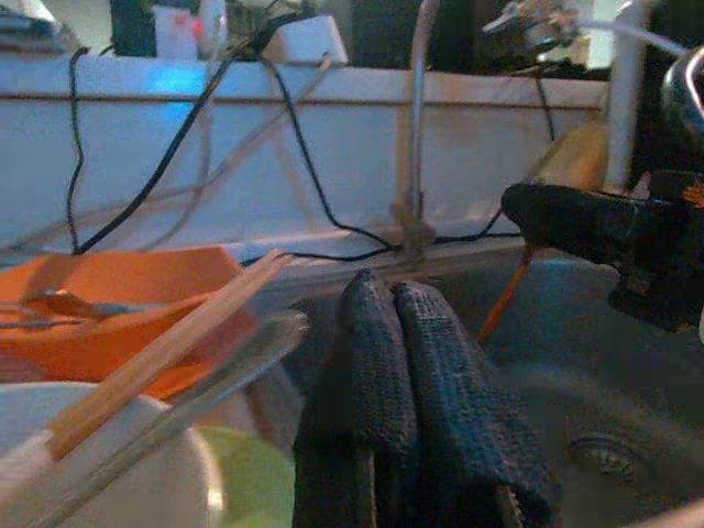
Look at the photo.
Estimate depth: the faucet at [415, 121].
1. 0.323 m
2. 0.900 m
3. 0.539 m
3. 0.539 m
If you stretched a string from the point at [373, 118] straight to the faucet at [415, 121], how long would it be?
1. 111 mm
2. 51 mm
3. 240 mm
2. 51 mm
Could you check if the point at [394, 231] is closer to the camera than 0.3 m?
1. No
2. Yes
1. No
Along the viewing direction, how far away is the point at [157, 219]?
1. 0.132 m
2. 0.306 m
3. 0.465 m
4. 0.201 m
3. 0.465 m
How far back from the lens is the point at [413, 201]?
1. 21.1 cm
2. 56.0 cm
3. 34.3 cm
2. 56.0 cm
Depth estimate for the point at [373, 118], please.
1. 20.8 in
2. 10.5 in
1. 20.8 in
